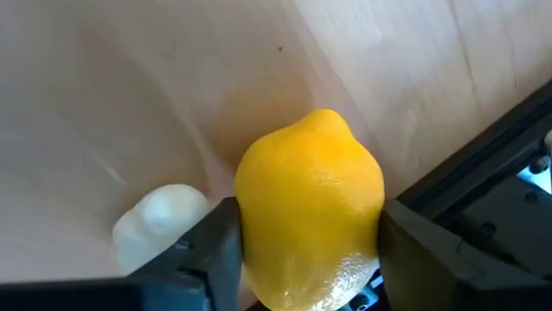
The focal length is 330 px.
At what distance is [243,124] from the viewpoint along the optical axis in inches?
4.42

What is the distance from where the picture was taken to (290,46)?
0.337 ft

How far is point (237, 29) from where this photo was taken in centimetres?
9.6

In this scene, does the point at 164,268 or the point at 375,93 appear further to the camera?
the point at 375,93

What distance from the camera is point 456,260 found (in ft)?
0.208

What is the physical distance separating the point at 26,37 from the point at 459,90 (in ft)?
0.466

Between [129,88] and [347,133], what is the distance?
66 mm

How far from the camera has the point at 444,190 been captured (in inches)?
5.77

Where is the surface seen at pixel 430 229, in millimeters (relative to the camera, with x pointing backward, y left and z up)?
(-78, -37, -17)

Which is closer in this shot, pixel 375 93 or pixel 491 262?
pixel 491 262

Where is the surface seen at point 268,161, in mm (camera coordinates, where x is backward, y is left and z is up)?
(-95, 2, -2)

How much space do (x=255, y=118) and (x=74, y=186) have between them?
0.205 ft

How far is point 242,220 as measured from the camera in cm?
8.5

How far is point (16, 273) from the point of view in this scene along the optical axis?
12.0cm

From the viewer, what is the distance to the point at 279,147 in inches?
3.81

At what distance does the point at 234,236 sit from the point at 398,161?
91mm

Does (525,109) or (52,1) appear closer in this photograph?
(52,1)

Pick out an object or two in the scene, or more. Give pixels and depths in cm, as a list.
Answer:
- black frame rail (511, 167): 14.0 cm
- yellow lemon (311, 230): 9.1 cm
- whitish garlic bulb (163, 224): 10.6 cm
